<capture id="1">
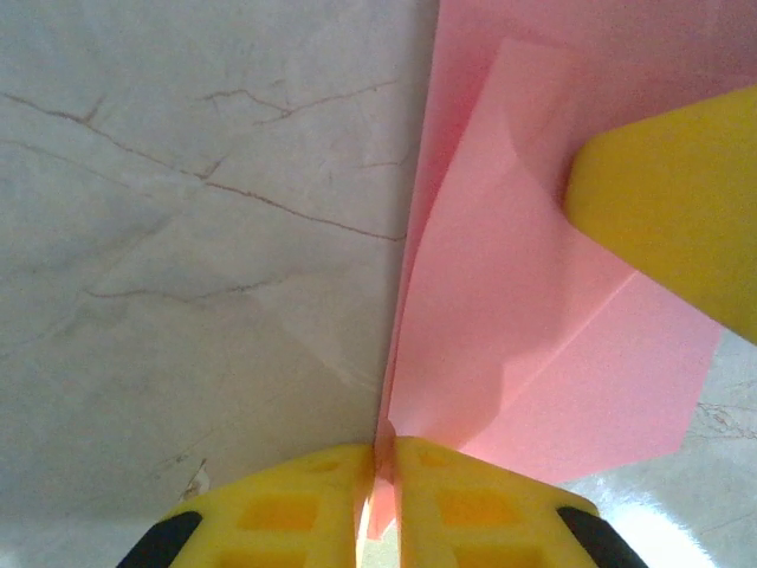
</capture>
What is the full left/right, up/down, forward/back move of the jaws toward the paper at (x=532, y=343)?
0.033 m to the right / 0.019 m up / 0.014 m forward
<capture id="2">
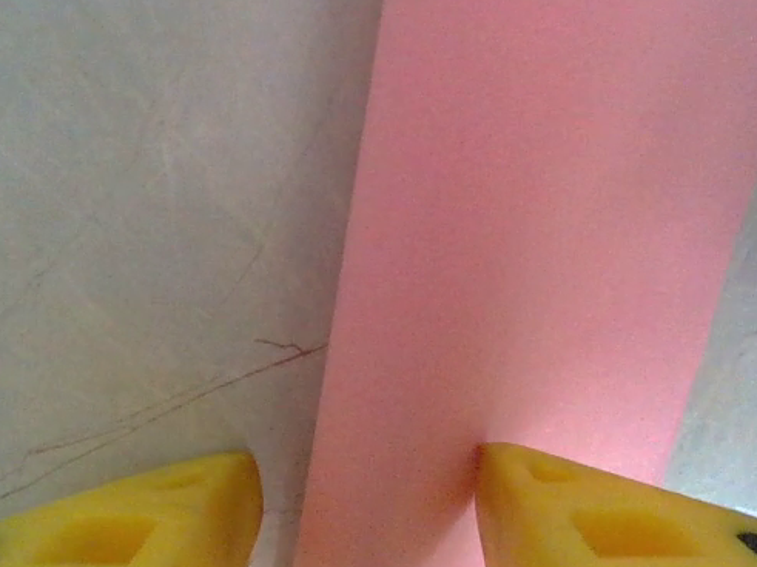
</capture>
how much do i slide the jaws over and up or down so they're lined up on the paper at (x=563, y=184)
0.030 m to the right / 0.041 m up
